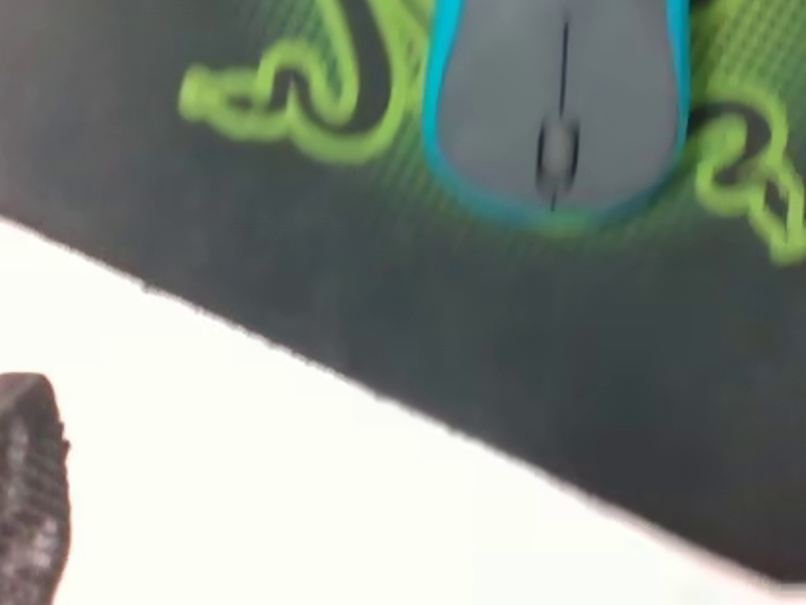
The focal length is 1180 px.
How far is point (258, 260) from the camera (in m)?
0.29
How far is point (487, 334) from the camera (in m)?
0.29
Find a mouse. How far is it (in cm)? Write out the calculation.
Pixel: (557, 61)
Edges: (435, 1), (689, 8)
Size in pixels = √((689 − 435)² + (8 − 1)²) = 254 px
Real size ≈ 5.4 cm
Depth = focal length × real size ÷ size in pixels = 1180 × 5.4 ÷ 254 = 25.1 cm
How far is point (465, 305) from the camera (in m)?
0.29
